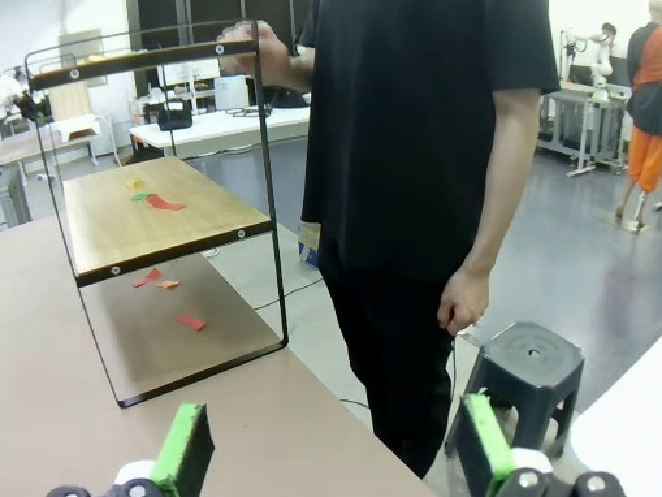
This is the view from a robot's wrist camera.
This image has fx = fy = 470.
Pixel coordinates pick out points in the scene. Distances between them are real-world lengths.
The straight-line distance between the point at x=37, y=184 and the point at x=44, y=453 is 175.9 inches.
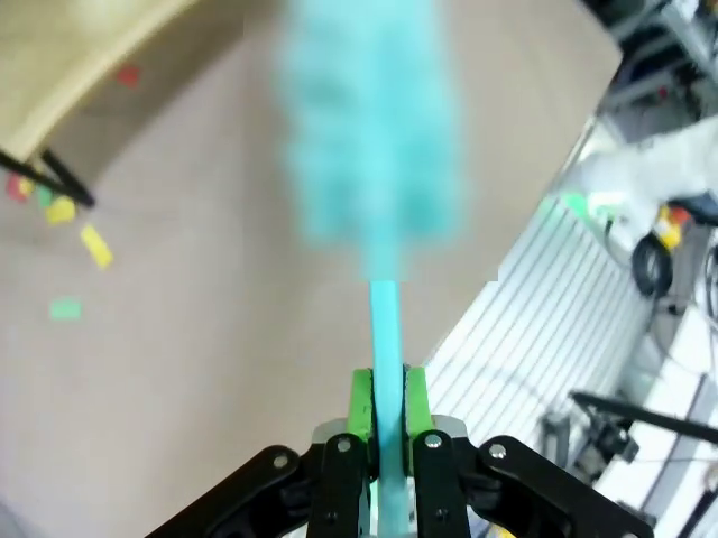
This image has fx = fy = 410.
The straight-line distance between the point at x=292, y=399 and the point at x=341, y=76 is 14.1 inches.
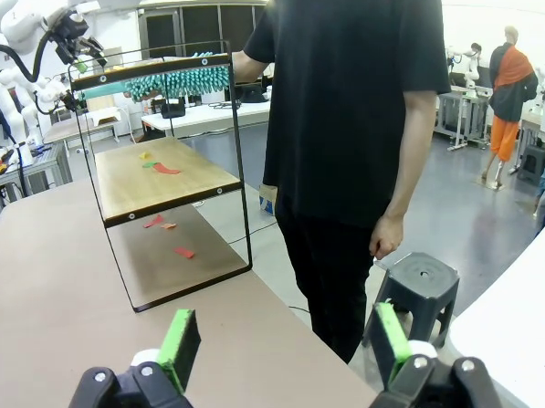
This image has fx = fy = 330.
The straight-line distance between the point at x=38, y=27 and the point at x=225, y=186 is 27.6 inches.
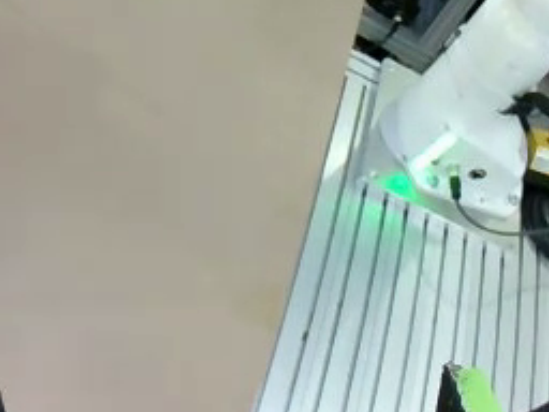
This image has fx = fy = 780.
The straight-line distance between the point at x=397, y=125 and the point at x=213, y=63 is 12.7 inches.
